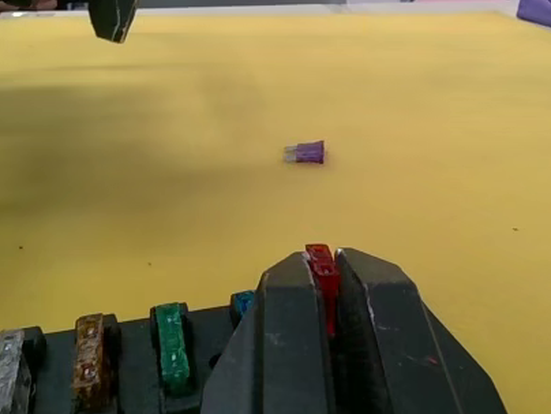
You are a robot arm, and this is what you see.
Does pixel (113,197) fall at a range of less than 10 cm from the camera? no
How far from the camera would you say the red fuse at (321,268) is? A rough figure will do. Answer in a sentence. The camera depth at the red fuse at (321,268) is 10 cm.
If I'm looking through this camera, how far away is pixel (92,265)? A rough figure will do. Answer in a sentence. The distance from the camera to pixel (92,265) comes out to 16 cm.
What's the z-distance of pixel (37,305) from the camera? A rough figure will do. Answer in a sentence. Relative to the camera, pixel (37,305) sits at a depth of 15 cm.
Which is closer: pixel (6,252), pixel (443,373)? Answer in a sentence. Looking at pixel (6,252) and pixel (443,373), the camera sits closer to pixel (443,373).
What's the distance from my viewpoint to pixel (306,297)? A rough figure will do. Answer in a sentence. Pixel (306,297) sits 8 cm from the camera.
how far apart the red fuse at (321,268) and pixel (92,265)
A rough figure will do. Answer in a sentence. The actual distance between the red fuse at (321,268) and pixel (92,265) is close to 9 cm.
